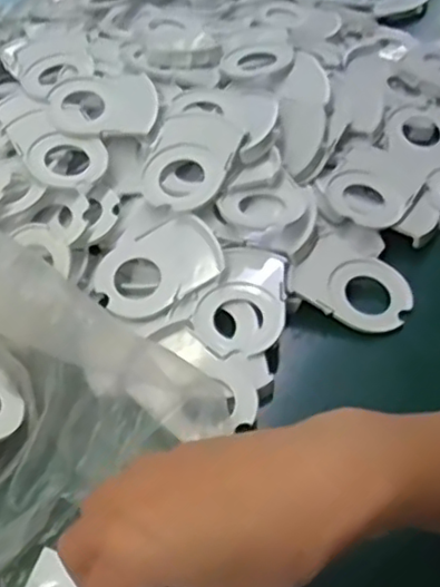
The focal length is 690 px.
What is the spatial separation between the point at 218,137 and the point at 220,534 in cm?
28.6

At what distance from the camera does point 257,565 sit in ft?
0.78

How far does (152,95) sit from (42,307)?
0.668 ft

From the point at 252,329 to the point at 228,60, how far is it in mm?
232

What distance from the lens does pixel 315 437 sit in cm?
25.2

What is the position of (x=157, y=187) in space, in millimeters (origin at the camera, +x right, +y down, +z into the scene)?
(-41, -67, 446)

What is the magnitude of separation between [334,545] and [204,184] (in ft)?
0.88

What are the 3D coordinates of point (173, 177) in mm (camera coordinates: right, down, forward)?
(-32, -75, 461)

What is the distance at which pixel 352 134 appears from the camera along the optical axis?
1.721ft

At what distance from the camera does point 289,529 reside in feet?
0.78

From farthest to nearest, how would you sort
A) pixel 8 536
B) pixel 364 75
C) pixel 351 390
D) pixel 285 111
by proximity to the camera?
pixel 364 75 > pixel 285 111 > pixel 351 390 > pixel 8 536

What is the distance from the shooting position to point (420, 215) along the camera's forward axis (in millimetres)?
495

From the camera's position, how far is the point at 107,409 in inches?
14.69

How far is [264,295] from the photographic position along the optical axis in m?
0.42

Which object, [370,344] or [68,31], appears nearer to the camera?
[370,344]

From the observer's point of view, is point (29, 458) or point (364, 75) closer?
point (29, 458)

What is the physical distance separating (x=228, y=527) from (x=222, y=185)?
257 mm

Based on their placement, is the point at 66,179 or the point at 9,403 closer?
the point at 9,403

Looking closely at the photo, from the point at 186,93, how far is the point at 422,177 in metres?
0.17

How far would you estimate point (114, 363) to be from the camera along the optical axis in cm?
35.4

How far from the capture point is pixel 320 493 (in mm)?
240

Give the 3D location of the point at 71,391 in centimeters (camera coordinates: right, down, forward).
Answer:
(-8.3, 5.5, 37.5)

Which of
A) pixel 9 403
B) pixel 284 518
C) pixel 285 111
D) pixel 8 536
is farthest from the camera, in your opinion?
pixel 285 111
